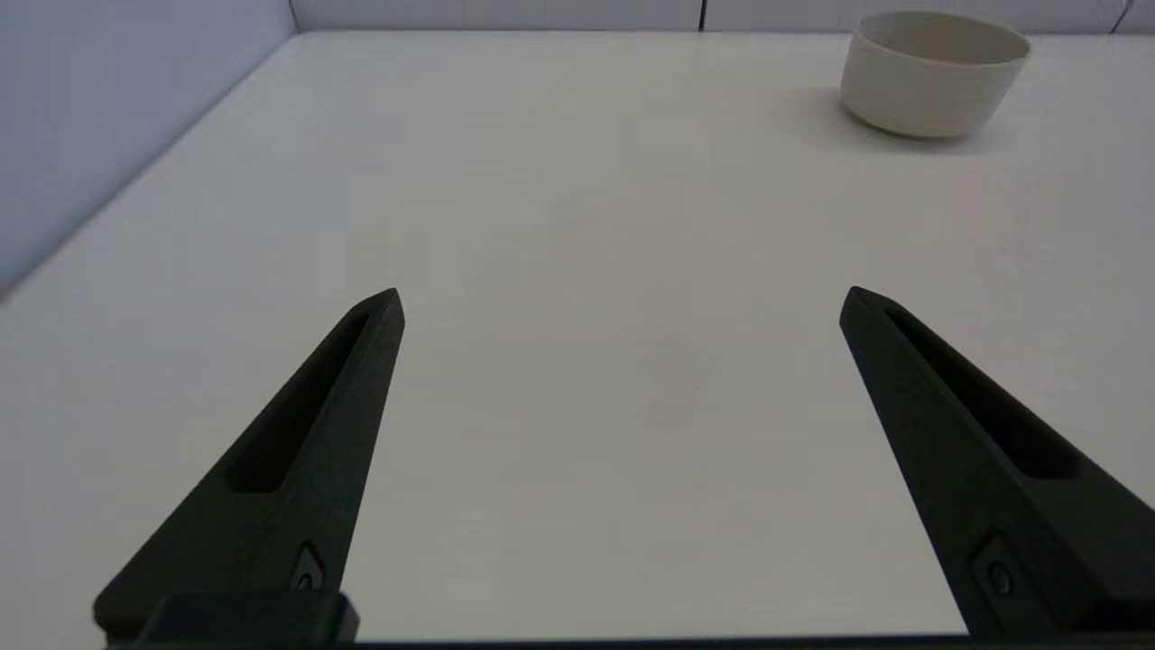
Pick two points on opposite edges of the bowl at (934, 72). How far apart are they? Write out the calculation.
Real size ≈ 10.5 cm
Edges: (847, 55), (1006, 93)
Size in the image = sqrt((1006 - 847)^2 + (93 - 55)^2) = 163 px
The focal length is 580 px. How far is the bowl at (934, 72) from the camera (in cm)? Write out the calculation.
Distance = focal length * real size / size in the image = 580 * 10.5 / 163 = 37.4 cm
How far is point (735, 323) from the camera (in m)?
0.273
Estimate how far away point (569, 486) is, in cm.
21.1
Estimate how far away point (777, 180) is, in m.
0.366
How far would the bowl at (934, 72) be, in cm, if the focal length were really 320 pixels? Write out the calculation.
Distance = focal length * real size / size in the image = 320 * 10.5 / 163 = 20.6 cm
